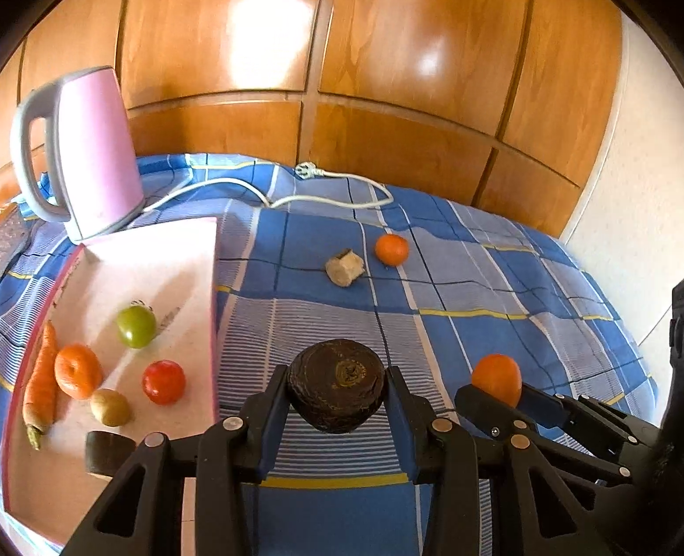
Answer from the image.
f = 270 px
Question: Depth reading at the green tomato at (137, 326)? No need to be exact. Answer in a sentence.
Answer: The green tomato at (137, 326) lies at roughly 151 millimeters from the camera.

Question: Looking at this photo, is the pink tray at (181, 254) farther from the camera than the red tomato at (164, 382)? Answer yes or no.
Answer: yes

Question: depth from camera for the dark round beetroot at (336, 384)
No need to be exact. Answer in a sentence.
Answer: The distance from the camera to the dark round beetroot at (336, 384) is 102 millimeters.

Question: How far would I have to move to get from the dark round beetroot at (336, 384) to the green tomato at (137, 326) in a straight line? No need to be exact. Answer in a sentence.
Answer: The distance of the dark round beetroot at (336, 384) from the green tomato at (137, 326) is about 154 millimeters.

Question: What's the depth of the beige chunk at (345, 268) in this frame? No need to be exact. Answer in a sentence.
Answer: The z-distance from the camera to the beige chunk at (345, 268) is 257 millimeters.

